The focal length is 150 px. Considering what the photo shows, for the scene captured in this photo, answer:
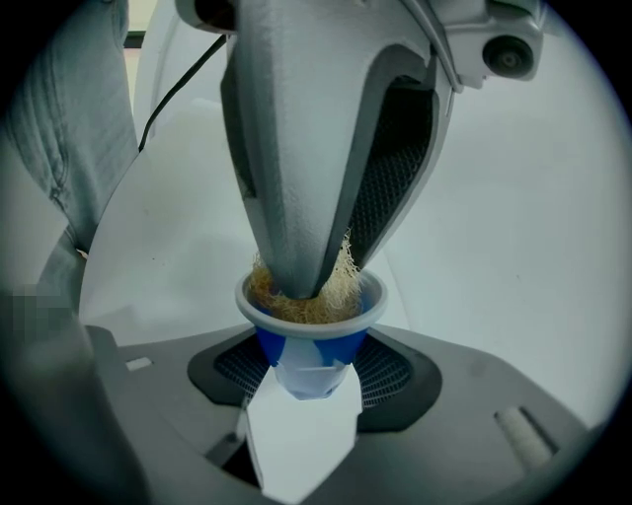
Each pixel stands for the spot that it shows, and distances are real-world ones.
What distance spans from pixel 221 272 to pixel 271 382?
14.1 centimetres

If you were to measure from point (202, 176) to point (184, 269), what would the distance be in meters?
0.15

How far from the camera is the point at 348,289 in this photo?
0.211ft

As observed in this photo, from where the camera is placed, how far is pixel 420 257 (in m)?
0.37

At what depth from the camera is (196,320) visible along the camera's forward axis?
124 mm

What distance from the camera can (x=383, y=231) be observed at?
0.08 metres

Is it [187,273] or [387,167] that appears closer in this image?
[387,167]

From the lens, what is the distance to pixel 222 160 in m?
0.23

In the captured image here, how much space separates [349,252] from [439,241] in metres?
0.40

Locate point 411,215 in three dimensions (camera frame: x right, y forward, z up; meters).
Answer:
(0.293, 0.398, 0.102)

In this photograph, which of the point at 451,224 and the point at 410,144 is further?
the point at 451,224

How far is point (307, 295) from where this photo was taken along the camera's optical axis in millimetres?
72

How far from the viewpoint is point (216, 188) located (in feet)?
0.66

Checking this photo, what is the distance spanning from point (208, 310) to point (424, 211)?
1.706 ft

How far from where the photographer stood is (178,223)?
150mm

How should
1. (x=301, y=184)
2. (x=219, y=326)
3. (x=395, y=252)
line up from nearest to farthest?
(x=301, y=184)
(x=219, y=326)
(x=395, y=252)

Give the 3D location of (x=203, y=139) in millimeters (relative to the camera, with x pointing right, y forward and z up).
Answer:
(-219, 217, 219)

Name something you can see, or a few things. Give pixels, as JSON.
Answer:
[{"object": "small blue cup", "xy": [314, 330]}]
